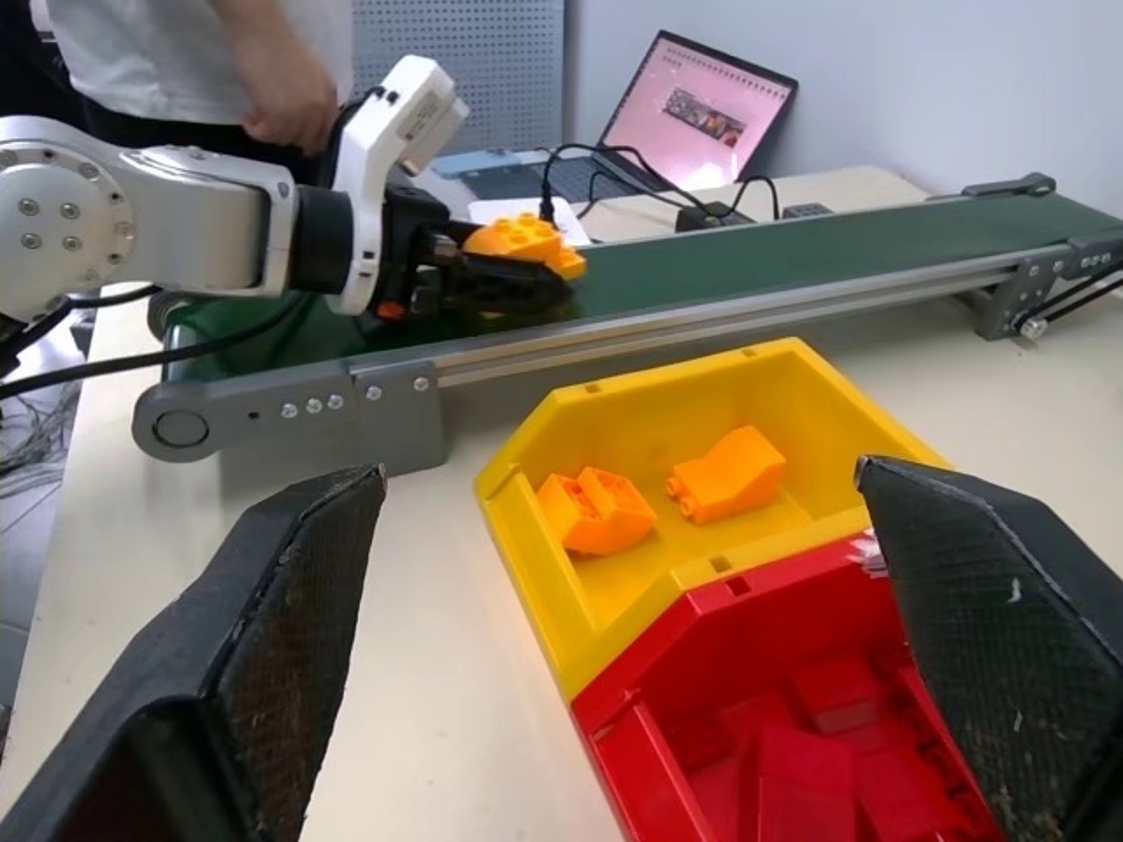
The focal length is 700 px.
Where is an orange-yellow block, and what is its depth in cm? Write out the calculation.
Position in the image: (734, 481)
Endpoints: (682, 508), (777, 451)
Span in the image = √((777 − 682)² + (508 − 451)²) = 111 px
True span ≈ 5.5 cm
Distance from the camera = focal length × true span ÷ span in the image = 700 × 5.5 ÷ 111 = 34.7 cm
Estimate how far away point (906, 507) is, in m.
0.09
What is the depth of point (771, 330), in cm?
45.0
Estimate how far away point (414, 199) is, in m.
0.33
